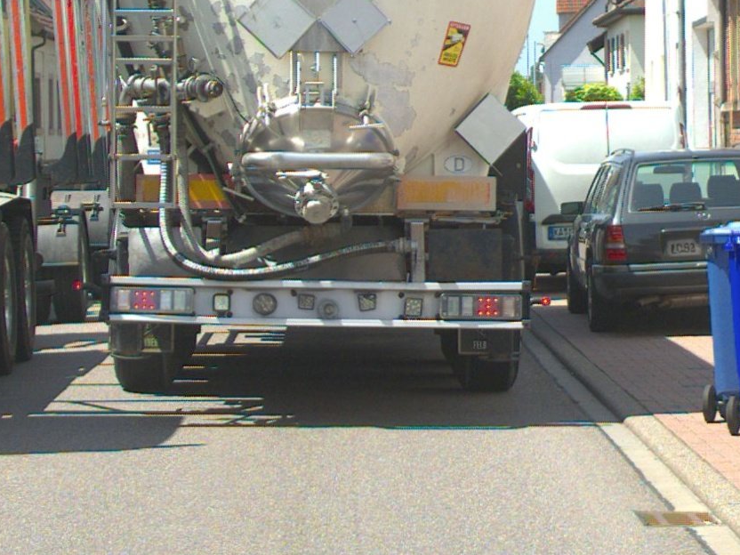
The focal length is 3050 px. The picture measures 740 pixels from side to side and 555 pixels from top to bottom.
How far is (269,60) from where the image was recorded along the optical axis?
16270mm

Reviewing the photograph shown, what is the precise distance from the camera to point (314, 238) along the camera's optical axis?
54.1 feet

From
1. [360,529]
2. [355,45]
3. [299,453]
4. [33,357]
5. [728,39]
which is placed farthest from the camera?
[728,39]

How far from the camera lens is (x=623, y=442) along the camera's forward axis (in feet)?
51.5

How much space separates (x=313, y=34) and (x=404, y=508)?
13.2 feet

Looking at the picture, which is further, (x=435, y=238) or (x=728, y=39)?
(x=728, y=39)

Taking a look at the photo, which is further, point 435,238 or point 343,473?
point 435,238

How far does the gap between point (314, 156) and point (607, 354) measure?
6.40 m

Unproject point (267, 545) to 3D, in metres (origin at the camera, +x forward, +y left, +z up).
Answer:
(11.62, 0.39, -1.01)

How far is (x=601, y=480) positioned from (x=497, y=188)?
3185 millimetres

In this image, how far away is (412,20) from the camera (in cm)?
1612

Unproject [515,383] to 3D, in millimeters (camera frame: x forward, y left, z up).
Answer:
(18488, -884, -638)

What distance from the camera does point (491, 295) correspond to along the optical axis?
16264 mm

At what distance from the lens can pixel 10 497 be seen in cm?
1315

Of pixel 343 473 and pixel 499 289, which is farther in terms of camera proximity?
pixel 499 289

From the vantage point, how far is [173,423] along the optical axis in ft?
54.0

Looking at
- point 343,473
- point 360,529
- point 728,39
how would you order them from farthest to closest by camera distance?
point 728,39
point 343,473
point 360,529

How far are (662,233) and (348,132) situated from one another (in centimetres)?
813

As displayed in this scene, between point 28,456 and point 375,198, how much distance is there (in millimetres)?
2626

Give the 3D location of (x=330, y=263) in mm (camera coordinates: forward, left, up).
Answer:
(16290, 212, 74)

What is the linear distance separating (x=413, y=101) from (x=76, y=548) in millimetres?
5402

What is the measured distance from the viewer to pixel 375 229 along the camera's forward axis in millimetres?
16851

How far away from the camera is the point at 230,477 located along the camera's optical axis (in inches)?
553
